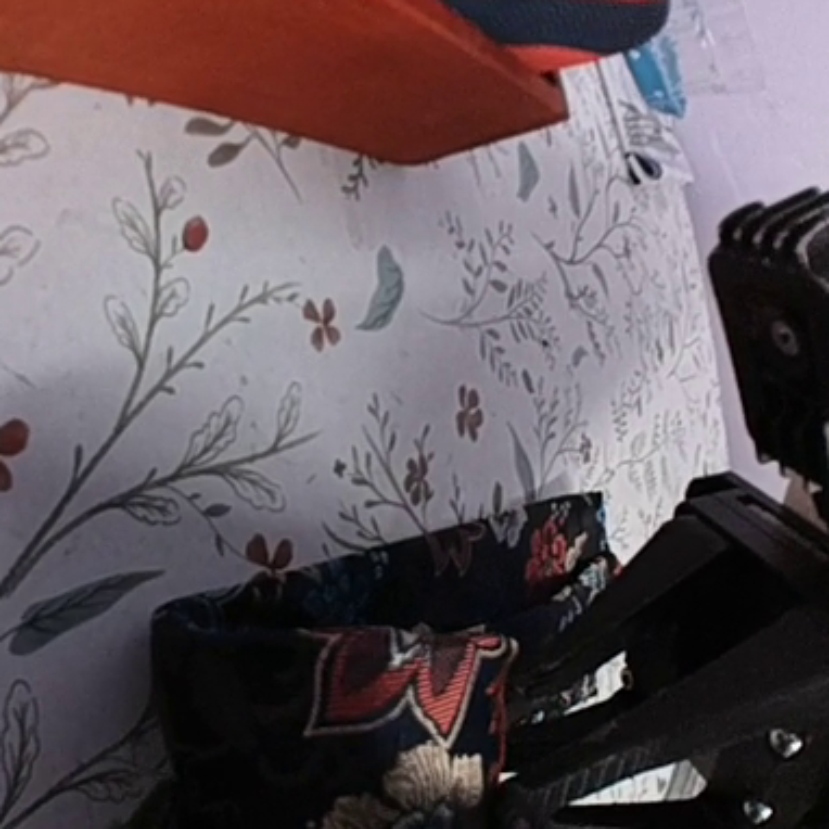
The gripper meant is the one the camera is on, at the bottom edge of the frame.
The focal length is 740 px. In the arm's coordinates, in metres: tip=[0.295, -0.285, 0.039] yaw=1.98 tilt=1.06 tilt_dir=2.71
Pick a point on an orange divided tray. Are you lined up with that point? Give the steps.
Orange divided tray: at (281, 29)
Going straight down, the gripper lands at: (340, 815)
Offset right in the image ≈ -0.013 m
Offset up in the image ≈ 0.118 m
Image right, in the arm's axes = (cos(yaw), sin(yaw)) = (cos(1.98), sin(1.98)) = (-0.398, 0.917)
Image up, in the arm's axes = (-sin(yaw), cos(yaw)) = (-0.917, -0.398)
Move = offset right × image right + offset up × image up = -0.013 × (-0.398, 0.917) + 0.118 × (-0.917, -0.398) = (-0.103, -0.059) m
Goal = tip + move = (0.295, -0.285) + (-0.103, -0.059) = (0.192, -0.344) m
Distance to move = √((-0.103)² + (-0.059)²) = 0.119 m
Lined up (within 0.02 m)? 0.119 ≥ 0.02, so no
